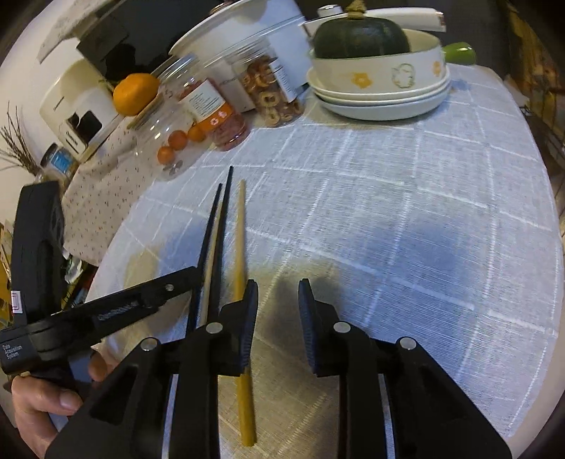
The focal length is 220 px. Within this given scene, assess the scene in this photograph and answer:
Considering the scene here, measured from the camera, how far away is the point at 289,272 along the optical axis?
15.2 centimetres

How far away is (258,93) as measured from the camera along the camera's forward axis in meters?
0.221

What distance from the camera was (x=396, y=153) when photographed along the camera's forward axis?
0.515 ft

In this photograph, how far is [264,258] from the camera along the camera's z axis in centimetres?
16.8

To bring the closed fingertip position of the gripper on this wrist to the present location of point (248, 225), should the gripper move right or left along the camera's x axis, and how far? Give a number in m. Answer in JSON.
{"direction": "left", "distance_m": 0.028}

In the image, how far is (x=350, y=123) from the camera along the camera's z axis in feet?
0.659

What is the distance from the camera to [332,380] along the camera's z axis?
103 millimetres

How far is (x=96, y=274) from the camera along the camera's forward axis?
1.104ft

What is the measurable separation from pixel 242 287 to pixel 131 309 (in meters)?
0.088

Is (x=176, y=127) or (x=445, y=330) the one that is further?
(x=176, y=127)

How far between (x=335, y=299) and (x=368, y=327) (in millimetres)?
28

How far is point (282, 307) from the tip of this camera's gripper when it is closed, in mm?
18

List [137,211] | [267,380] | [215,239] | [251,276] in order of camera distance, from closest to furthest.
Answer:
[267,380]
[251,276]
[215,239]
[137,211]

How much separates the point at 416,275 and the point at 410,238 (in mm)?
26

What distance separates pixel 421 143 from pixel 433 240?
9.5 centimetres

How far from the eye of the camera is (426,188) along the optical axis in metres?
0.131

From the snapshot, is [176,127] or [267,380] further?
[176,127]

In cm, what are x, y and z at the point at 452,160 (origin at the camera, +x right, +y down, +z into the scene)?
(14.2, -6.0, 12.7)

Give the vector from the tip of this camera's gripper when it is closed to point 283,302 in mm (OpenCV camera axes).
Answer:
(2, 10, 14)

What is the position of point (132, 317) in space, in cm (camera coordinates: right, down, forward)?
(-7.7, 4.4, 9.0)

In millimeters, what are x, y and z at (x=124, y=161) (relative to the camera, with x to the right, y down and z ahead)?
(-443, -210, 486)

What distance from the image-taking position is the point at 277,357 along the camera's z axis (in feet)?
0.410

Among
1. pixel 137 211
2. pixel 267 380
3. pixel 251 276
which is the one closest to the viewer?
pixel 267 380

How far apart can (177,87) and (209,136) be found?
0.087 meters

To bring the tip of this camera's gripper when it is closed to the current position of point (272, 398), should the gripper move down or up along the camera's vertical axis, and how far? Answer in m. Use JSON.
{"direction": "down", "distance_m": 0.070}

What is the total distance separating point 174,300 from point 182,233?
81 mm
